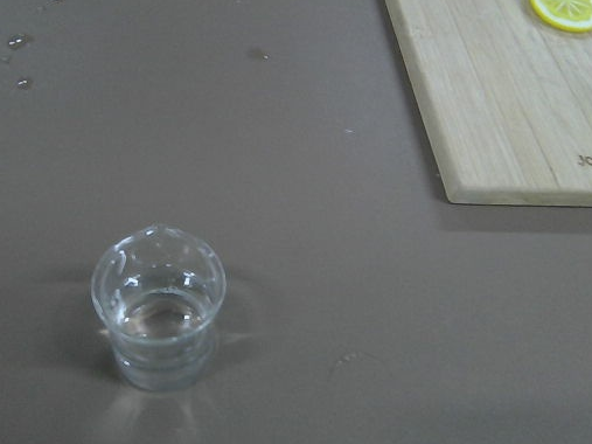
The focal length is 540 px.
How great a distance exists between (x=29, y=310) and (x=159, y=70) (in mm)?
182

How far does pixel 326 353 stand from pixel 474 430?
0.249 ft

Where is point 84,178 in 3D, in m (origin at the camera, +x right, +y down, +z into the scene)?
(-0.119, -0.025, 0.299)

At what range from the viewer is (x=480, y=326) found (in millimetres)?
286

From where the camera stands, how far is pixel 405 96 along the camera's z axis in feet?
1.254

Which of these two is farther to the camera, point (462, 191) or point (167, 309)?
point (462, 191)

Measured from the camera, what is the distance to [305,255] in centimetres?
29.4

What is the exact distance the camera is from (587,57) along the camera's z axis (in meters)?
0.414

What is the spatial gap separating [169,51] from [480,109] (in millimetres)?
213

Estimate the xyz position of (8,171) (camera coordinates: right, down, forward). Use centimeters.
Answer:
(-15.9, -2.8, 29.3)

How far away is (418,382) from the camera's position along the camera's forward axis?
0.863 ft

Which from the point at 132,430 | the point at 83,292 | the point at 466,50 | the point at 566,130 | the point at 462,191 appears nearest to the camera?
the point at 132,430

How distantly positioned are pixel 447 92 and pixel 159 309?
237 mm

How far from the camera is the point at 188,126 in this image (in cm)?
33.3

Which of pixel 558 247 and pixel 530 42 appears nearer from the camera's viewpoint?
pixel 558 247

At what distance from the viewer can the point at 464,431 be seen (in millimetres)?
253

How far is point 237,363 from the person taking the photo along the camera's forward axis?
0.253 meters

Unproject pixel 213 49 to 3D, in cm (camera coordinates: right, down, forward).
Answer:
(-5.9, -12.2, 37.9)

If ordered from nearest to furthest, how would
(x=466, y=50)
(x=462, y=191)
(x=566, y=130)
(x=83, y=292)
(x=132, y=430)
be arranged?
(x=132, y=430) → (x=83, y=292) → (x=462, y=191) → (x=566, y=130) → (x=466, y=50)

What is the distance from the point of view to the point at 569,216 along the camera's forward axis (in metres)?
0.341

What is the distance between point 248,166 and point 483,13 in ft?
0.792

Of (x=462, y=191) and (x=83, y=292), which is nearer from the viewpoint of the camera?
(x=83, y=292)

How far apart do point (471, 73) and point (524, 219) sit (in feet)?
0.373
